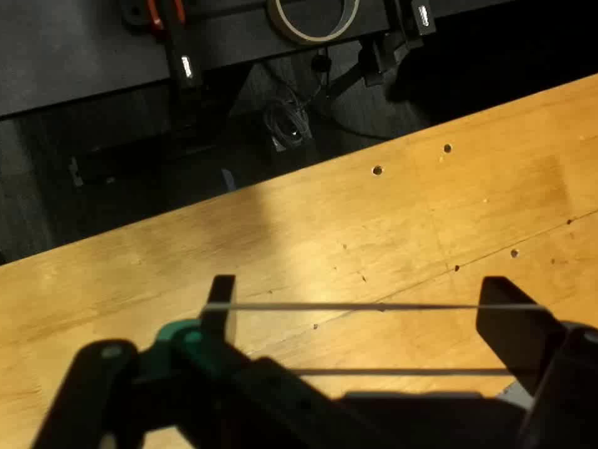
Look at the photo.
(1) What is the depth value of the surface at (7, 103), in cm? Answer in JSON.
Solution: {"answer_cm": 37}
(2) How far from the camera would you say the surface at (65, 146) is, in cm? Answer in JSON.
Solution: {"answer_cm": 106}
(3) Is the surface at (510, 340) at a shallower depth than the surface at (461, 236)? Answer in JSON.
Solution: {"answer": true}
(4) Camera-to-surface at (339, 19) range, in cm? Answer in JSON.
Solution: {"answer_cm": 45}
